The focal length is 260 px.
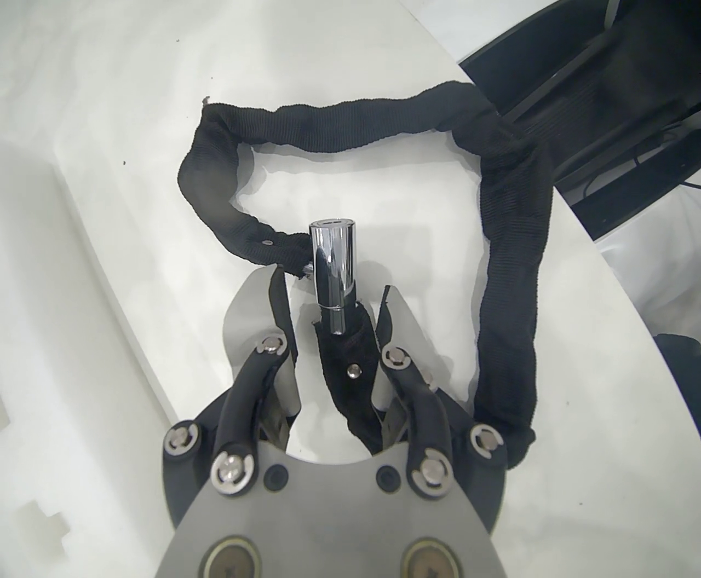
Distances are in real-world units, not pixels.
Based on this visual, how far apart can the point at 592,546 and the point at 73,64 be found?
46.7 centimetres

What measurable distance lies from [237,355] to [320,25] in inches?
7.48

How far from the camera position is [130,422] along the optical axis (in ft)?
0.456

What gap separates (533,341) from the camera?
114mm

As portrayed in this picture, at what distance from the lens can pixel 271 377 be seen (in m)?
0.077

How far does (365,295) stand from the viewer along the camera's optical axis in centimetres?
13.9

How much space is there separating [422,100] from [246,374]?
0.136 metres

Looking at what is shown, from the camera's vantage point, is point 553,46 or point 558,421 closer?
point 558,421

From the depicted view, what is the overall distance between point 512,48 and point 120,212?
0.538 meters

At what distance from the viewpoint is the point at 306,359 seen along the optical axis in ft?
0.471

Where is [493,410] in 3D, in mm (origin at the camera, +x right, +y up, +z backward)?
(72, -54, -117)

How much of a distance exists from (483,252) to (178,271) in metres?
0.173

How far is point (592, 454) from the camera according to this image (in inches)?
4.63

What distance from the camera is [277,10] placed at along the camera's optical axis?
15.1 centimetres

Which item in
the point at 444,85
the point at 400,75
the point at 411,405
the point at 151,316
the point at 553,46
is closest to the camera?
the point at 411,405

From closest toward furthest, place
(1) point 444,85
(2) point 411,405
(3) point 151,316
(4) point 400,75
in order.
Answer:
(2) point 411,405 → (1) point 444,85 → (4) point 400,75 → (3) point 151,316

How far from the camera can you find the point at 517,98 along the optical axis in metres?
0.408

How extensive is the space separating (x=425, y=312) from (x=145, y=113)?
219 millimetres

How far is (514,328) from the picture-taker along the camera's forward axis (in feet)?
0.370

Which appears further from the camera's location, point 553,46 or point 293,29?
point 553,46

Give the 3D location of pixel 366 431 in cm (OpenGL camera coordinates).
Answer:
(1.4, -6.1, -11.5)

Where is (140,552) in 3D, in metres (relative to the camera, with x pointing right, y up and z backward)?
(-0.099, -0.131, -0.118)

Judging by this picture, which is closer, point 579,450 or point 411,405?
point 411,405
